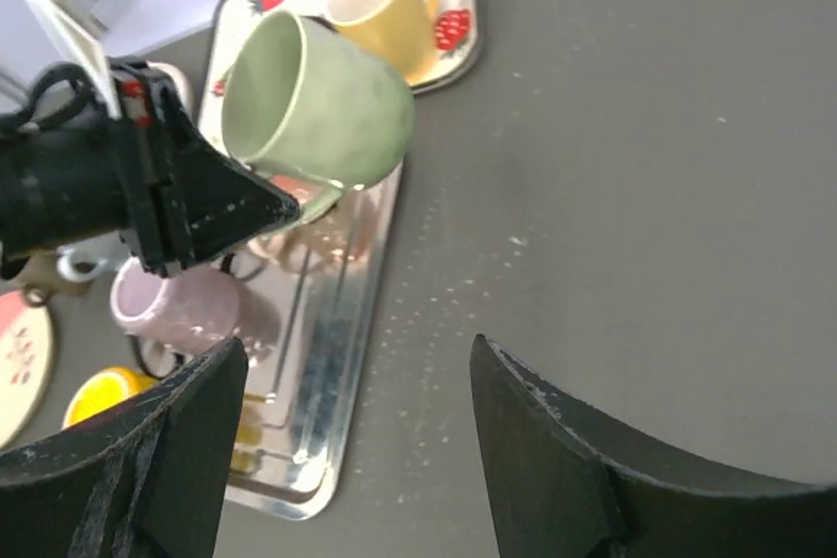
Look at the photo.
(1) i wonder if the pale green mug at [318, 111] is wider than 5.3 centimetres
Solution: Yes
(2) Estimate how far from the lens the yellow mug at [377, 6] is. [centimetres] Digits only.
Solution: 49.6
